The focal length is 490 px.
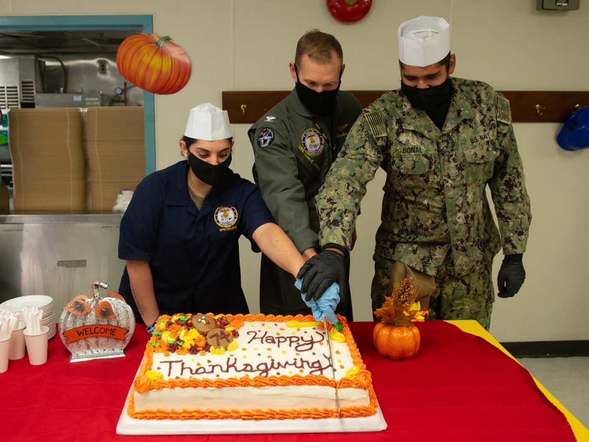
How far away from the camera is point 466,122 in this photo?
1.88 metres

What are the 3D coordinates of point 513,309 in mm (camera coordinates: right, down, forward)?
(1520, 617, 3422)

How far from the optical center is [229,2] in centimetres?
303

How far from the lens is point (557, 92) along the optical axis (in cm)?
314

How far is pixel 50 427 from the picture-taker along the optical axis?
1.19 meters

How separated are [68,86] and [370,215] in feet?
13.1

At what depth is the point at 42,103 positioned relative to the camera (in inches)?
160

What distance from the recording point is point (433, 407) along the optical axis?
130 cm

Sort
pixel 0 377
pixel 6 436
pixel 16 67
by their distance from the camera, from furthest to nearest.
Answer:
pixel 16 67, pixel 0 377, pixel 6 436

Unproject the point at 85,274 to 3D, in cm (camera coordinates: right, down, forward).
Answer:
(-136, 35, 318)

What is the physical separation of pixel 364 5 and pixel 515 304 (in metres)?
2.23

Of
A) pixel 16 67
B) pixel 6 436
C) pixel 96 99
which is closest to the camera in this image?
pixel 6 436

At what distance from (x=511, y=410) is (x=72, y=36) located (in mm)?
4961

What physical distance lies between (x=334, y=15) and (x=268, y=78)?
55cm

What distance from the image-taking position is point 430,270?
6.27 feet

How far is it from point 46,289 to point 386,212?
2353 millimetres

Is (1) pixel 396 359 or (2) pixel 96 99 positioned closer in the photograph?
(1) pixel 396 359

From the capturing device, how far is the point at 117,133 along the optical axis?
324 centimetres

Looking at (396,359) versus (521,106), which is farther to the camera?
(521,106)

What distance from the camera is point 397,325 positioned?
5.15ft

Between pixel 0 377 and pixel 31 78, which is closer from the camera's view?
pixel 0 377

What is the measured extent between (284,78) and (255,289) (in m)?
1.39

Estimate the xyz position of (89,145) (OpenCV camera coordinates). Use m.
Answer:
(-1.37, -0.50, 3.28)
